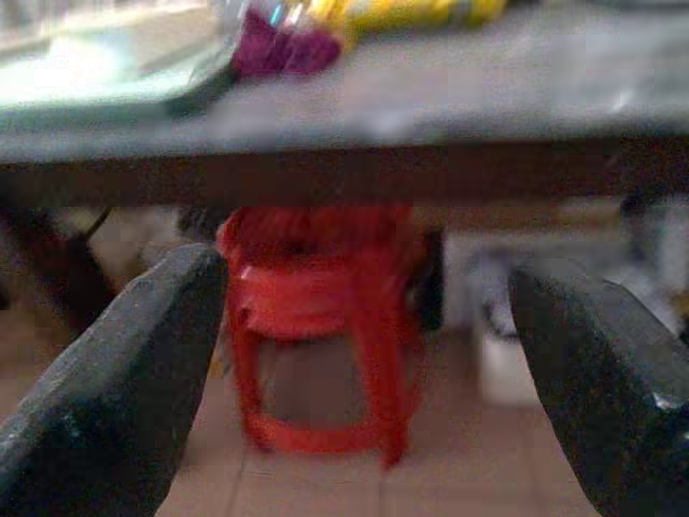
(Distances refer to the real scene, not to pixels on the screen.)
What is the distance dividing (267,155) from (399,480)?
2.382 feet

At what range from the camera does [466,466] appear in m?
0.841

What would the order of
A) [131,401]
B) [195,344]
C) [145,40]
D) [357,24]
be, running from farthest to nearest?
[357,24] > [145,40] > [195,344] > [131,401]

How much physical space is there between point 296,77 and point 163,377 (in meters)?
0.447

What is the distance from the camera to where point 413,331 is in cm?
101.5

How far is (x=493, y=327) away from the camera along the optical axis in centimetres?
79.1

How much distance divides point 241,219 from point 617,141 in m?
0.588

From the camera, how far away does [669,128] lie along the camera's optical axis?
30.6 centimetres

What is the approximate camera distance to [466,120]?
1.098ft

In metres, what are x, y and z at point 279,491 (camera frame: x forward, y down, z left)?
(0.842, 0.466, 0.129)

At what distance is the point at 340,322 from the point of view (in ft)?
2.093

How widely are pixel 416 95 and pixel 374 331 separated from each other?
0.372 meters

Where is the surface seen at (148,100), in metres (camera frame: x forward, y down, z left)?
(0.375, -0.129, 0.170)

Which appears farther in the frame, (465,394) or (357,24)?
(465,394)

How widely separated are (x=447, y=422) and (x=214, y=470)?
1.594 feet

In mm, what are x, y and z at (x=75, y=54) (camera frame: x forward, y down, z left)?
(420, -189, 260)

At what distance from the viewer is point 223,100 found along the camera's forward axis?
1.409 ft

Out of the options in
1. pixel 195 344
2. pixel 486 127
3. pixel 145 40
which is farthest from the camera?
pixel 145 40

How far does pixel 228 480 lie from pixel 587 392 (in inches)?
37.15

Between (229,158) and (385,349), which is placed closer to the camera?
(229,158)

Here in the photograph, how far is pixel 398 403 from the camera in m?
0.780

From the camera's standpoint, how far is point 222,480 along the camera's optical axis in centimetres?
86.5

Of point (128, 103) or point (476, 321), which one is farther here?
point (476, 321)
